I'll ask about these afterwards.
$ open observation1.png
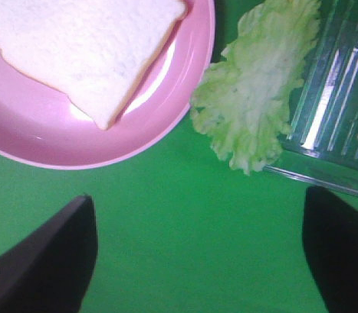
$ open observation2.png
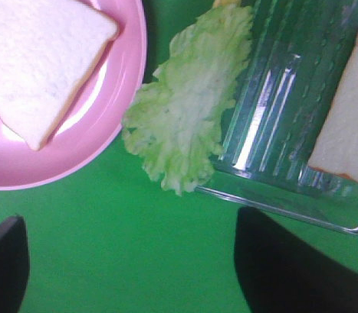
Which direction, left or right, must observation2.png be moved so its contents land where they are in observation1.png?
right
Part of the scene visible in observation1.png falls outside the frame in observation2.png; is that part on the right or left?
left
